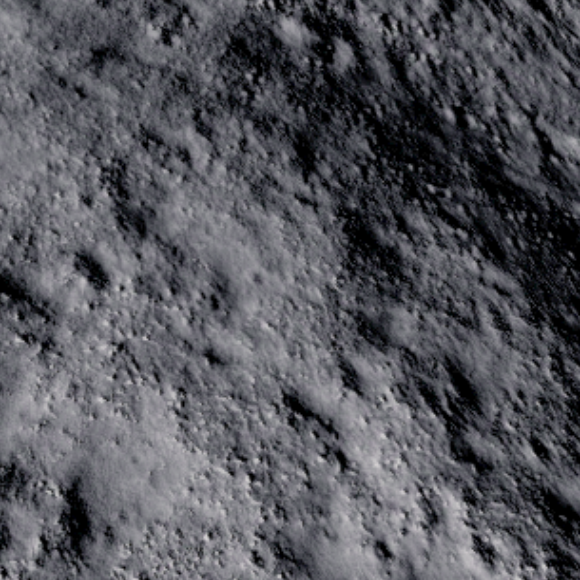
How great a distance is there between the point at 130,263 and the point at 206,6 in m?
8.12

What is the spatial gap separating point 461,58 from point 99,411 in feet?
49.1

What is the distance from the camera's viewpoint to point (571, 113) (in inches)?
722

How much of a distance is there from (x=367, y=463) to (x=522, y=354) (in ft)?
13.0

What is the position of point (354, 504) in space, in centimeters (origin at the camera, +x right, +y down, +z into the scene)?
(86, 284, 765)

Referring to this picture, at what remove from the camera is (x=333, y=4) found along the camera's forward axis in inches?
685

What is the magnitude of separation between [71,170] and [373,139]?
6332 millimetres

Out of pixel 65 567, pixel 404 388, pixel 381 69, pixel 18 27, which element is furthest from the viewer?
pixel 381 69

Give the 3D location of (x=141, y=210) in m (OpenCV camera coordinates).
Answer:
(-2.25, -1.17, 10.49)

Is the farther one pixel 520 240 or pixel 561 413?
pixel 520 240

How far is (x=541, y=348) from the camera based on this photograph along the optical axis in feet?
34.5

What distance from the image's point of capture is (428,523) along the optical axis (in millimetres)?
7586

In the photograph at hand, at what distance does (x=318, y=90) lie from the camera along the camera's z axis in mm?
14488

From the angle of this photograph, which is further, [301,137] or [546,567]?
[301,137]

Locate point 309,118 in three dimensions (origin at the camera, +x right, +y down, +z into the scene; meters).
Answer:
(0.52, -3.50, 13.66)

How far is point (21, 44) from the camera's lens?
1239 centimetres

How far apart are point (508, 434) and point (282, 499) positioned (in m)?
3.84

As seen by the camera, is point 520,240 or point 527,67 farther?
point 527,67

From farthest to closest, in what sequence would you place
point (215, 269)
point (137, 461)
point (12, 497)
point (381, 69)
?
1. point (381, 69)
2. point (215, 269)
3. point (137, 461)
4. point (12, 497)

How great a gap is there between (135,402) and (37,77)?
262 inches

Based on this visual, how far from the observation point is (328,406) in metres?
8.70

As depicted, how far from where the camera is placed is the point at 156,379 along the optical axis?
8.37m

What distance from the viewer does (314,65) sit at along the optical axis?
49.6ft
